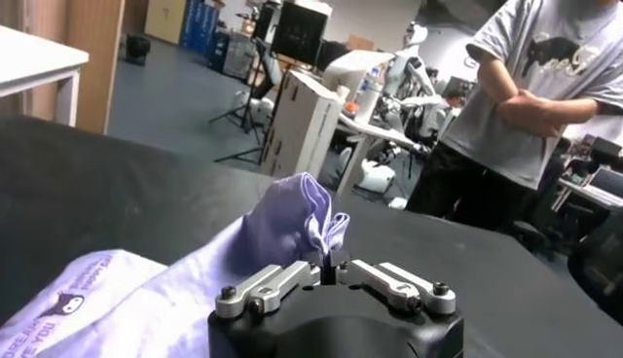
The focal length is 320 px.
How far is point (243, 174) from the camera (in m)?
0.582
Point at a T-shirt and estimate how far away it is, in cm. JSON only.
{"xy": [555, 39], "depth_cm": 99.7}
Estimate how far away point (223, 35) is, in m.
6.041
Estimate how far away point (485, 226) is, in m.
1.203
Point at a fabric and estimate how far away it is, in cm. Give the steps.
Location: (455, 180)
Edges: (421, 174), (509, 222)
Size in pixels = sqrt((509 - 421)^2 + (222 - 174)^2) = 100 px
True size: about 36.6 cm
Depth = focal length * true size / size in pixels = 320 * 36.6 / 100 = 117.1 cm
